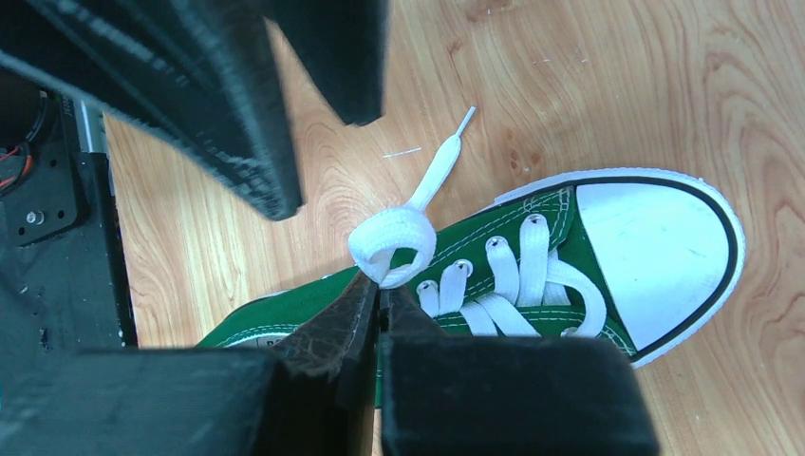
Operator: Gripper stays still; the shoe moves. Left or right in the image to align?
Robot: left
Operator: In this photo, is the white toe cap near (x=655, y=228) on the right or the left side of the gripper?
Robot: right
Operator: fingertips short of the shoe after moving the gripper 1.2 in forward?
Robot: no
